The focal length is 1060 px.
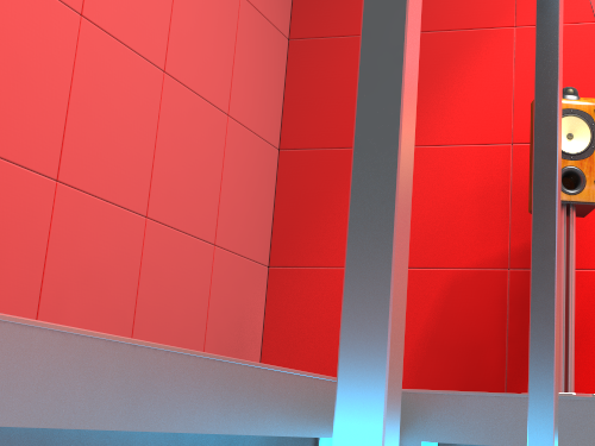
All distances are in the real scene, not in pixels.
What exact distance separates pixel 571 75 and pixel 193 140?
4.96 feet

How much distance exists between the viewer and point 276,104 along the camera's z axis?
4.47 meters

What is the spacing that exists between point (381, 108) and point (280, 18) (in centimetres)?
407

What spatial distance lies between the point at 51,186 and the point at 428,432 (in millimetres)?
1320

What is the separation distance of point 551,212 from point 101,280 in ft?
7.91

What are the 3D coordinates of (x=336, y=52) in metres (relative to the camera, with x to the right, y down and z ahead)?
(0.16, -0.73, 4.49)

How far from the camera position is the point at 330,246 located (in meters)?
4.32

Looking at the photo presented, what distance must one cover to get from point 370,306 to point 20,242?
252 centimetres

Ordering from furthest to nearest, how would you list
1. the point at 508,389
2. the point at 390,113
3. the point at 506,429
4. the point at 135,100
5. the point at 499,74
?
the point at 499,74 > the point at 508,389 > the point at 135,100 > the point at 506,429 > the point at 390,113

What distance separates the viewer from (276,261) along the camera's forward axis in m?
4.39

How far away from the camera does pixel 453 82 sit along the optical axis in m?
4.26

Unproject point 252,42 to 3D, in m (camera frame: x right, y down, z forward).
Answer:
(-0.18, -0.73, 4.24)

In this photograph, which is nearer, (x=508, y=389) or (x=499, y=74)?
(x=508, y=389)

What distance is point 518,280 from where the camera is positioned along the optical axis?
4004 mm

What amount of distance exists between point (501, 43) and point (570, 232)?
1.08 metres

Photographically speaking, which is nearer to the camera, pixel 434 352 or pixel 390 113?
pixel 390 113

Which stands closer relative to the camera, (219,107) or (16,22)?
(16,22)

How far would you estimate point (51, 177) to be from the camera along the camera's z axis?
3020mm

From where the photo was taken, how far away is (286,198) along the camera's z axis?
4.44 meters

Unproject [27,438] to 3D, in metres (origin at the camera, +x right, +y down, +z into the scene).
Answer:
(-0.47, 0.37, 1.95)

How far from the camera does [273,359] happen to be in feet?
14.2

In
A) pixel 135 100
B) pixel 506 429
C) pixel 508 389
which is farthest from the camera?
pixel 508 389

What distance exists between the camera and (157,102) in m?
3.55
